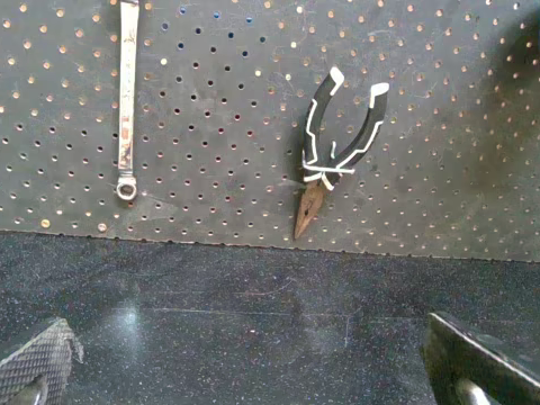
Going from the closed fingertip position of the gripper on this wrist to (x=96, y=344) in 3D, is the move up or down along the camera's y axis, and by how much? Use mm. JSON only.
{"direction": "down", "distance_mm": 64}

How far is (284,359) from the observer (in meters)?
0.268

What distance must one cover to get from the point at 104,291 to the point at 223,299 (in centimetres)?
9.8

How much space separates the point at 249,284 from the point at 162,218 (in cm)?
10.4

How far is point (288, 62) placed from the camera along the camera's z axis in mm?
303

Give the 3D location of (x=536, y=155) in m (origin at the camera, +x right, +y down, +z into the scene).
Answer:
(0.261, -0.046, 0.382)

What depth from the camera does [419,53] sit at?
1.048ft

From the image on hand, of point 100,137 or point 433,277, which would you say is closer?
point 100,137

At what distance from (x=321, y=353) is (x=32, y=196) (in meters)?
0.284

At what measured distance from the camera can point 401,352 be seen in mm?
296

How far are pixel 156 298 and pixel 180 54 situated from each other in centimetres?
19.8

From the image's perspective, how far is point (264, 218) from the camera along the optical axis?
0.365 m

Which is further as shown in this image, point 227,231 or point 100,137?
point 227,231

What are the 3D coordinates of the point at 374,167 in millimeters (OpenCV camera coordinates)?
(99, -34, 360)

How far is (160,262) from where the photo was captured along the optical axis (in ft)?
1.080

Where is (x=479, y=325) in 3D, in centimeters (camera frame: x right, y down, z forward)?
(18.6, 11.0, 34.0)

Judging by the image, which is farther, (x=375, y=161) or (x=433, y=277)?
(x=433, y=277)

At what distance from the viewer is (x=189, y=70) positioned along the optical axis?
0.959 ft

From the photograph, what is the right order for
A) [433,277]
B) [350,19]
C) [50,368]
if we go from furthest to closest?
[433,277]
[350,19]
[50,368]

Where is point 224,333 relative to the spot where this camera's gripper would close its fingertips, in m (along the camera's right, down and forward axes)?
(-0.027, 0.064, 0.180)

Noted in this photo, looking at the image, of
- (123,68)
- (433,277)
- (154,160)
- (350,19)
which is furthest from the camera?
(433,277)

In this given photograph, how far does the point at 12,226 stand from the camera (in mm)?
322

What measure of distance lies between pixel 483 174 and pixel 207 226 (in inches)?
11.04

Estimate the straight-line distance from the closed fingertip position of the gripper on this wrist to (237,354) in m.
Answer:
0.184

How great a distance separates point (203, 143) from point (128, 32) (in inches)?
4.13

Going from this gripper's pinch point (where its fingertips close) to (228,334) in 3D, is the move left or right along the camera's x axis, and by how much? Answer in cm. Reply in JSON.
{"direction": "left", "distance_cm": 2.3}

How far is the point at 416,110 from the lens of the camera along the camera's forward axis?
34.2cm
